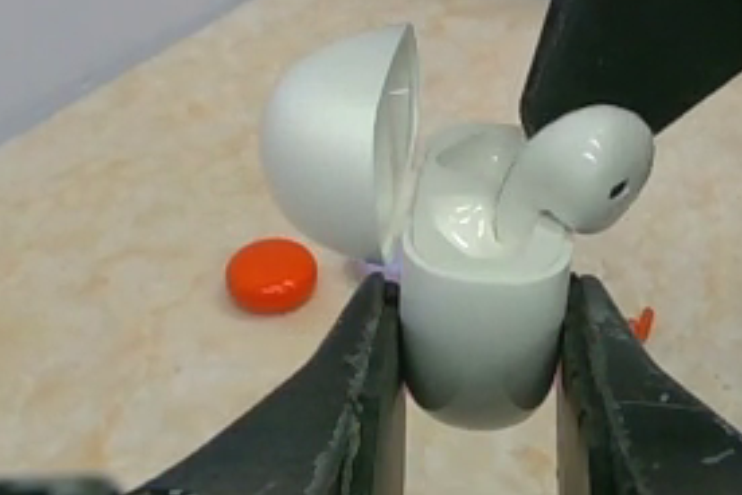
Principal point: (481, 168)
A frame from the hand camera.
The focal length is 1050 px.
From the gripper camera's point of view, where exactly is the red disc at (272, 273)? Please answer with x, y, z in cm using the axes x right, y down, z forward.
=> -11.1, 5.6, 55.8
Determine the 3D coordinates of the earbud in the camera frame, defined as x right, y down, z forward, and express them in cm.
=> 1.2, 0.0, 12.4
